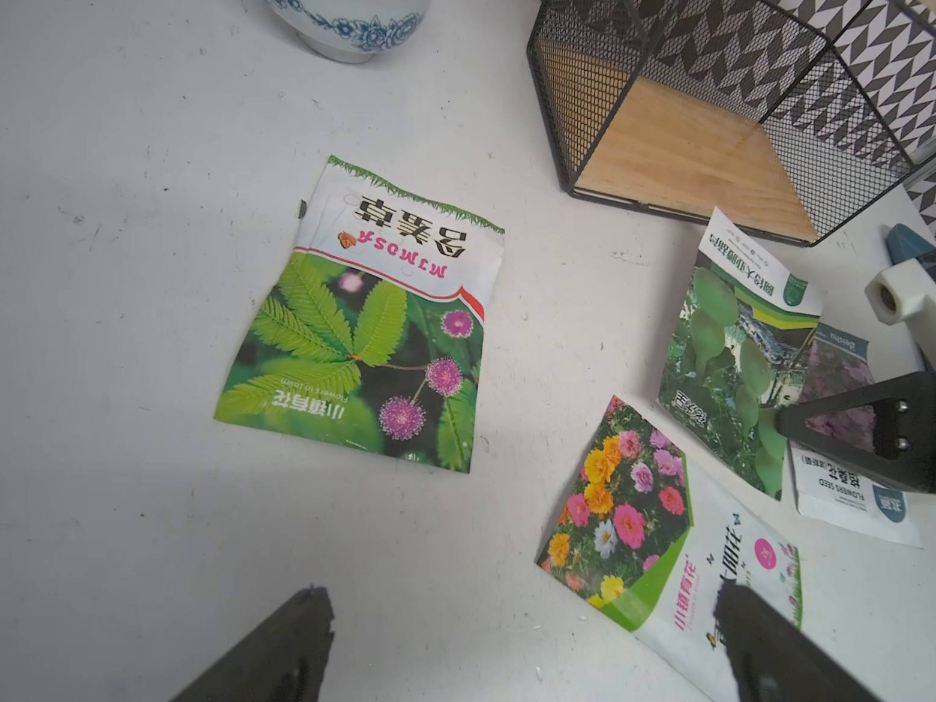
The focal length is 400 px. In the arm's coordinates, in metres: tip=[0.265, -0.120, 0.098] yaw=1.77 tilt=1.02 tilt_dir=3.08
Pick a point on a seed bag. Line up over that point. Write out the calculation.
Seed bag: at (357, 360)
Spot straight below the gripper: (414, 589)
Gap right in the image: about -0.036 m
Gap up in the image: about 0.089 m
Image right, in the arm's axes = (cos(yaw), sin(yaw)) = (cos(1.77), sin(1.77)) = (-0.198, 0.980)
Image up, in the arm's axes = (-sin(yaw), cos(yaw)) = (-0.980, -0.198)
Move = gap right * image right + gap up * image up = -0.036 * (-0.198, 0.980) + 0.089 * (-0.980, -0.198) = (-0.080, -0.053) m
Goal = tip + move = (0.265, -0.120) + (-0.080, -0.053) = (0.185, -0.173) m
Length of the move = sqrt((-0.080)^2 + (-0.053)^2) = 0.096 m
Lined up before moving (within 0.02 m)? 0.096 >= 0.02, so no
